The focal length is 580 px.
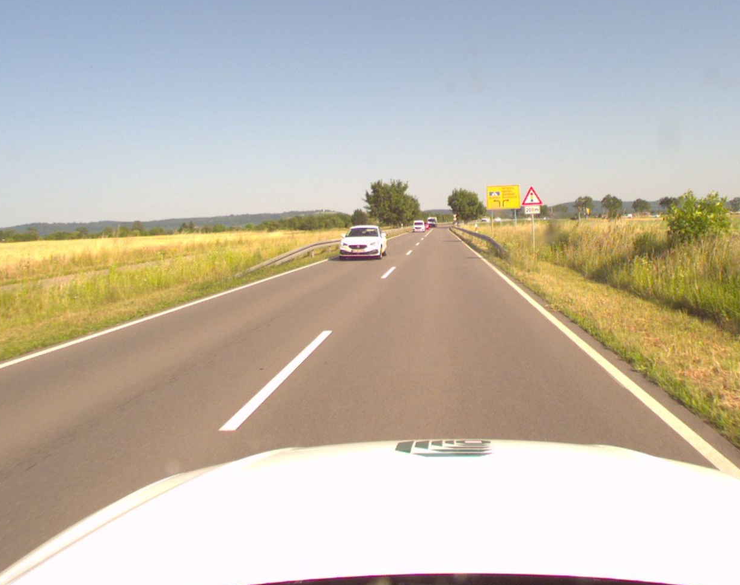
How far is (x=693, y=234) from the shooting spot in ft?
41.0

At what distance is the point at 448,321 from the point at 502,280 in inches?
248

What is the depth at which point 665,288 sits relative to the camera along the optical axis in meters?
10.7

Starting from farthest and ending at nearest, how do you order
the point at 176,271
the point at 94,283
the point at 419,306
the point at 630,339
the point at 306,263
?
the point at 306,263 > the point at 176,271 > the point at 94,283 > the point at 419,306 > the point at 630,339

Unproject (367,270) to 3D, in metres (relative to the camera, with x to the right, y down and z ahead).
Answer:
(0.01, -0.77, 19.45)

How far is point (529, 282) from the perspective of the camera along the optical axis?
13725 mm

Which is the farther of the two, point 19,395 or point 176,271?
point 176,271

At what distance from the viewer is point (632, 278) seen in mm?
12467

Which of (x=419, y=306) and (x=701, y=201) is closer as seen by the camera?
(x=419, y=306)

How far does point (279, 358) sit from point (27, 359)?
123 inches

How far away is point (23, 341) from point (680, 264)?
11.3 meters

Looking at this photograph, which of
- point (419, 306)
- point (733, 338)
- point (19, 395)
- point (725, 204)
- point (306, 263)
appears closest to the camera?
point (19, 395)

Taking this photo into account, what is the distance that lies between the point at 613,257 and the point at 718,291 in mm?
6646

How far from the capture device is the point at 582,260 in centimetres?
1752

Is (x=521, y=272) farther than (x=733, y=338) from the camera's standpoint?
Yes

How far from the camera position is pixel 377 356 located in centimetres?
686

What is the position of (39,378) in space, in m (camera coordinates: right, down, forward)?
(-3.40, 0.84, 6.69)

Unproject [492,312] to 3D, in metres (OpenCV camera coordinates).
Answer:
(2.13, 0.32, 9.85)

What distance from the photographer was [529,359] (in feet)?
21.0

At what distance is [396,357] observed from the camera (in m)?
6.89

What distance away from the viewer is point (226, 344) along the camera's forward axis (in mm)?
7995

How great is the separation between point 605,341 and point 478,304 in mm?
3827

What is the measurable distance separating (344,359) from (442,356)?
1110 millimetres
